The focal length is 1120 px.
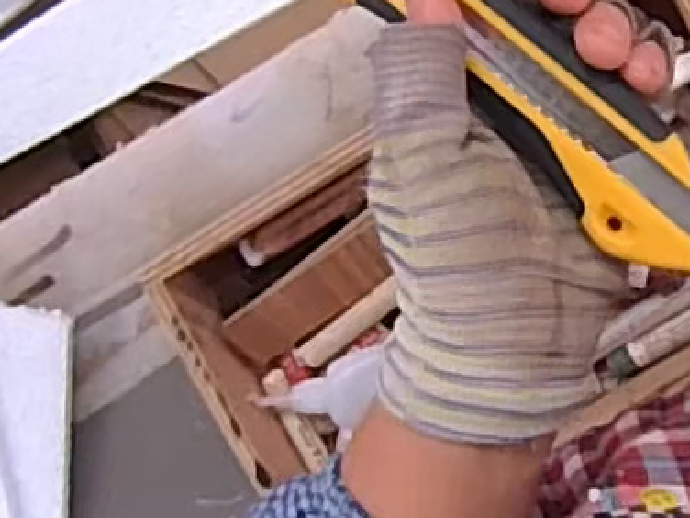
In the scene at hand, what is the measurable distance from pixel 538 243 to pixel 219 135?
0.918ft

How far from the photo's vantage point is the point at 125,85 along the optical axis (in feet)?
1.90

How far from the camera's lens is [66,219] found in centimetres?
56.9

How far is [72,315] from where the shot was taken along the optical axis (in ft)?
1.89

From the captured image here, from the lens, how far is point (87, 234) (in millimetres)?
570

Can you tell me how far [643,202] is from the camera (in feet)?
0.97

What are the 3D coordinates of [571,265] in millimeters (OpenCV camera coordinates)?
(62, 2, 300)

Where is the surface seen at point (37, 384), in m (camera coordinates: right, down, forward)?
(-0.148, 0.060, 0.574)

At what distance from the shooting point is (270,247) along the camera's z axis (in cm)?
53.3

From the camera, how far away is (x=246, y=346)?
1.797ft

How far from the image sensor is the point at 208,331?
53.9cm

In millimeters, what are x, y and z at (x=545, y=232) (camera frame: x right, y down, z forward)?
(54, -7, 297)

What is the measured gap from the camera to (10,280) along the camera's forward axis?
578 mm
